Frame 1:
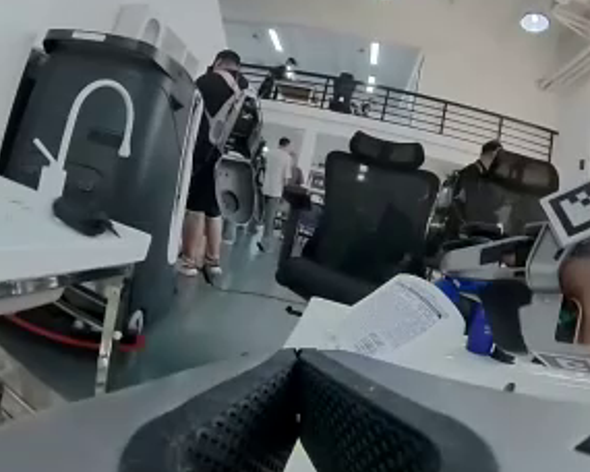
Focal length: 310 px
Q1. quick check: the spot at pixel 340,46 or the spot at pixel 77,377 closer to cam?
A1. the spot at pixel 77,377

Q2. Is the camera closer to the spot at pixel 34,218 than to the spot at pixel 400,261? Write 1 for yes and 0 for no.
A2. 1

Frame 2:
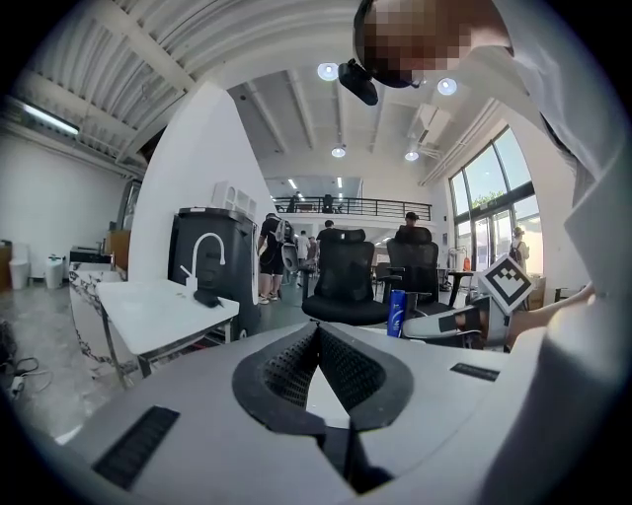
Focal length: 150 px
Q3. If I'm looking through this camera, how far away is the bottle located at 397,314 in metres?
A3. roughly 0.48 m

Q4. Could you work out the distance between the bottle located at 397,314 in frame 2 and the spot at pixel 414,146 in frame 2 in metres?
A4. roughly 7.19 m

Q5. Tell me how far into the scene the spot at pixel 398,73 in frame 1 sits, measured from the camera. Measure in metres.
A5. roughly 6.74 m

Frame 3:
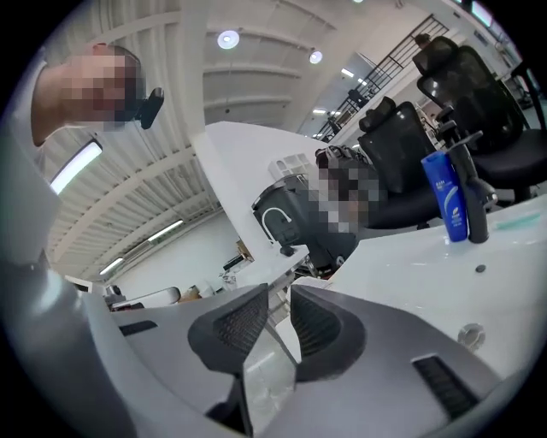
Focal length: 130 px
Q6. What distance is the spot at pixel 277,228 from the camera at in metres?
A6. roughly 1.34 m

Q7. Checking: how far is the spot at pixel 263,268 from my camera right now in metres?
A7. roughly 0.97 m

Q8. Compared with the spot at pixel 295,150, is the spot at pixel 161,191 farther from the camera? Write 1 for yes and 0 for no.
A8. 0

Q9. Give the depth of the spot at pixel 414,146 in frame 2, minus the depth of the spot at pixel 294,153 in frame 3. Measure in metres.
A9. 1.50 m

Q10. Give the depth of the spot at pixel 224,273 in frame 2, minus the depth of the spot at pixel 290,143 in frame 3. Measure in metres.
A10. -2.26 m

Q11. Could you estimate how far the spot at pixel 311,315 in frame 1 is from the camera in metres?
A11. roughly 0.53 m

